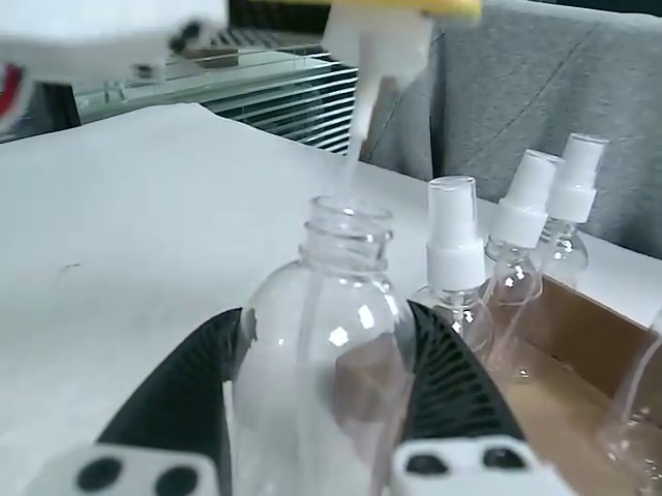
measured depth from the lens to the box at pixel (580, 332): 283 mm.
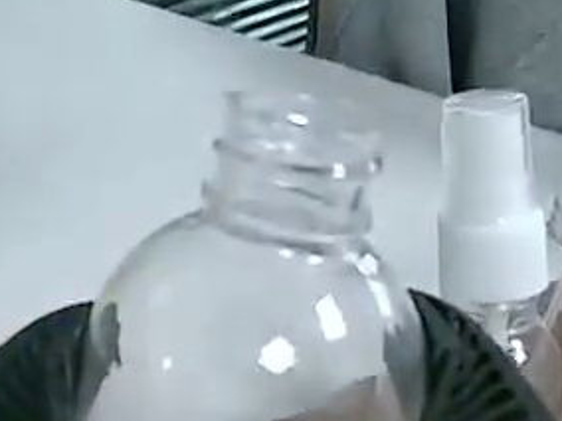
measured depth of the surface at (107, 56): 563 mm.
